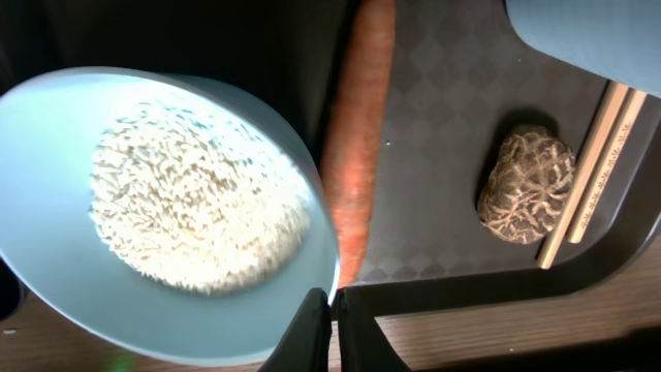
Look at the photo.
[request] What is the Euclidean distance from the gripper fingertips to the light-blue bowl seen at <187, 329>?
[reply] 8.4 cm
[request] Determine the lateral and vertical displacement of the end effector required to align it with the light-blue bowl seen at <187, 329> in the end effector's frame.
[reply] Left: 6.2 cm, down: 4.7 cm
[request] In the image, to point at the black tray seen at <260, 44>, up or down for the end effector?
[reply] Up
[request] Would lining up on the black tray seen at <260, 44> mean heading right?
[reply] Nope
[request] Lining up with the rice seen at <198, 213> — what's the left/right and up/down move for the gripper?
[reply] Left: 5.4 cm, up: 0.1 cm
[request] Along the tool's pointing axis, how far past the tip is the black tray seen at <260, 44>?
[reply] 7.4 cm
